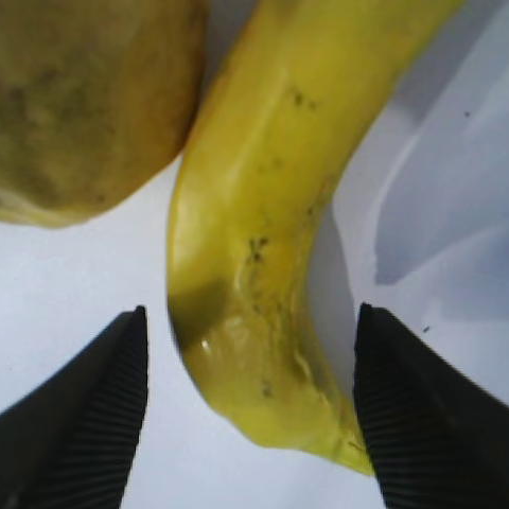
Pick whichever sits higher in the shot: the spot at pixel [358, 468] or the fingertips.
The fingertips.

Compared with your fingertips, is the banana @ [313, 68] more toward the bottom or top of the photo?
Top.

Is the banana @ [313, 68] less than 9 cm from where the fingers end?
Yes.

